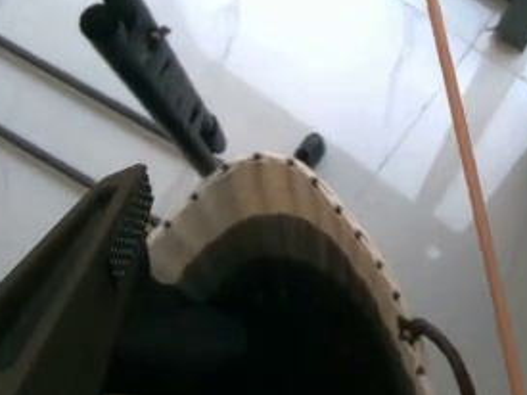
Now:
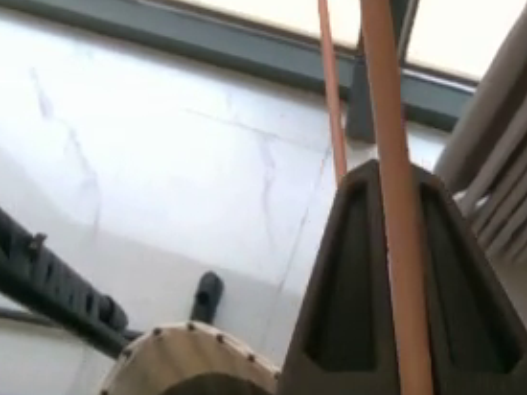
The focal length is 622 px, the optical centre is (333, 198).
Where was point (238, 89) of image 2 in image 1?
out of view
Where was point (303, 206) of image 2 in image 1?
[429, 93]
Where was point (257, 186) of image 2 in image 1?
[389, 60]
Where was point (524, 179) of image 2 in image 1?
out of view
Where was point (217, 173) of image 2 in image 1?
[354, 35]
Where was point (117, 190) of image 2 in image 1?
[255, 24]
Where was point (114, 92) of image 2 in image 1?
out of view
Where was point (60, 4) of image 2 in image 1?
out of view
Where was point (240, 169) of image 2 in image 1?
[378, 38]
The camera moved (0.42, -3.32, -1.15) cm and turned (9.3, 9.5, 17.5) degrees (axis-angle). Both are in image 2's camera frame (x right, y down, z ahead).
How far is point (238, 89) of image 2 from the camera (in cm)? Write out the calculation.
Same point in image 1: out of view, so can't triangulate
Estimated depth ≈ 114.8 cm
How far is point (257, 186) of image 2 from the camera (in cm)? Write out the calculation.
Same point in image 1: (389, 60)
Lens distortion: small
Without the rotation = (389, 60) rotated by (-9.3, -9.5, -17.5) degrees = (259, 167)
Disparity in y = 167 - 186 = -19 px
Pixels from centre = 167 - 198 = -31 px
Depth = (focal length · move down - pixels from centre · move ahead) / disparity = (622 · (-3.32) - (-31) · (-1.15)) / (-19) = (-2065.04 - 35.65) / (-19) = -2100.69 / (-19) = 110.6 cm
